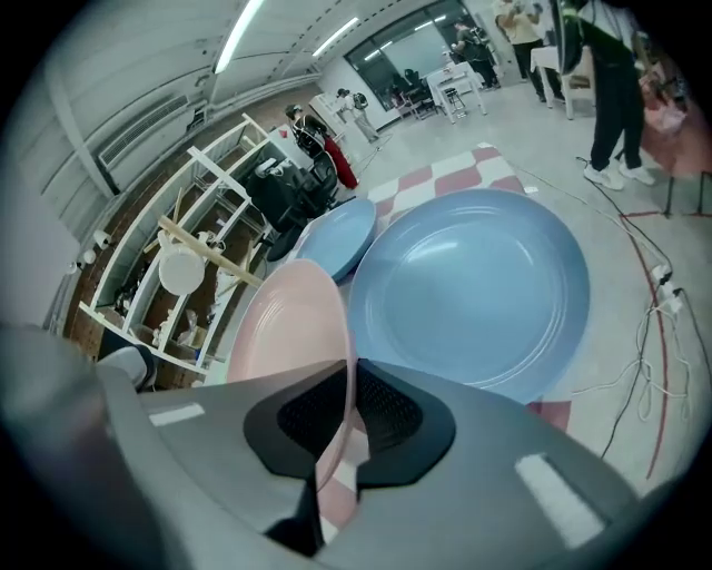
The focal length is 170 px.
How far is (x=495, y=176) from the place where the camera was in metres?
0.199

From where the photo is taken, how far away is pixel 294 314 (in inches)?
6.23

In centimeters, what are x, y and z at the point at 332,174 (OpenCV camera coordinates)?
(-30.2, -130.4, 186.0)

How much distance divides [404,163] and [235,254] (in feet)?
8.841

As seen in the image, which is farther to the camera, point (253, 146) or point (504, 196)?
point (253, 146)

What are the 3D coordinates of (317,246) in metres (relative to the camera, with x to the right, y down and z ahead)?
(-0.105, -0.090, 0.442)

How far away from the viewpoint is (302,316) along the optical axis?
15.3 cm

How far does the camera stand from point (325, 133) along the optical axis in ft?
6.608

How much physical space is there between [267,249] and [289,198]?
1.110 metres

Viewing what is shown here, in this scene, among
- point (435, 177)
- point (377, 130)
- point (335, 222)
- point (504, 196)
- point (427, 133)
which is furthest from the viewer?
point (377, 130)

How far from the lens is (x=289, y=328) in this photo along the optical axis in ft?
0.512

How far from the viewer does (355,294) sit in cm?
22.3

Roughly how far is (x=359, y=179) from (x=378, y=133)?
3.032m

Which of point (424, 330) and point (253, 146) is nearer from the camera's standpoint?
point (424, 330)

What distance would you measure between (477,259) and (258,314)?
265 mm

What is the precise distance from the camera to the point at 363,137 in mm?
3520

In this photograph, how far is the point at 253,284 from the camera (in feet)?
1.174

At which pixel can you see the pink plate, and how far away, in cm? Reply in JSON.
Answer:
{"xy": [288, 323], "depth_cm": 15.9}
